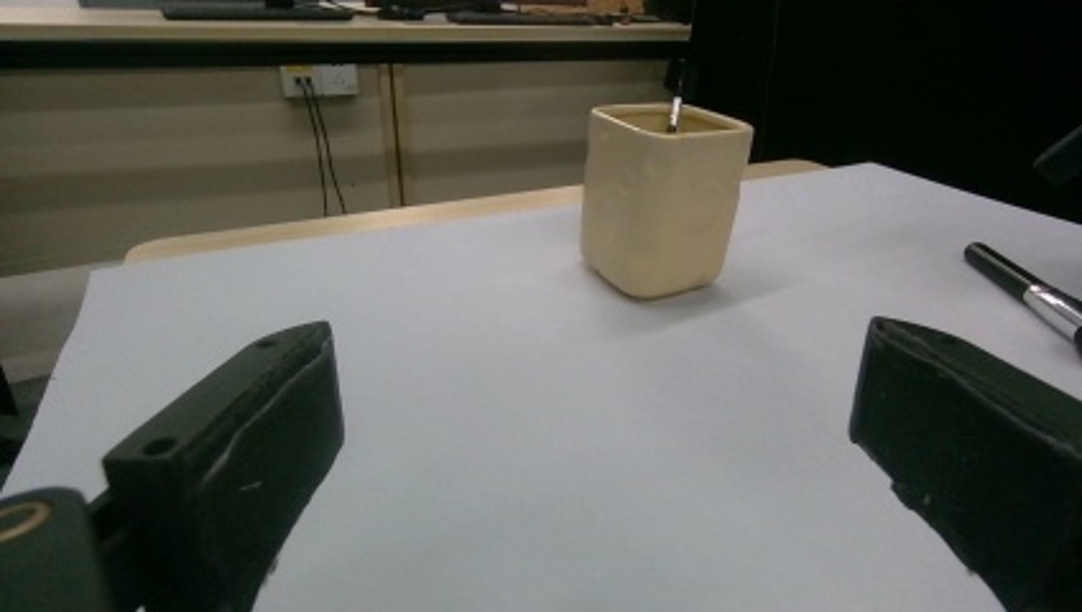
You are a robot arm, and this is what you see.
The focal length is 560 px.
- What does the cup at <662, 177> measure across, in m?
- 0.095 m
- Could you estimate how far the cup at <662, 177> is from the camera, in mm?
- 313 mm
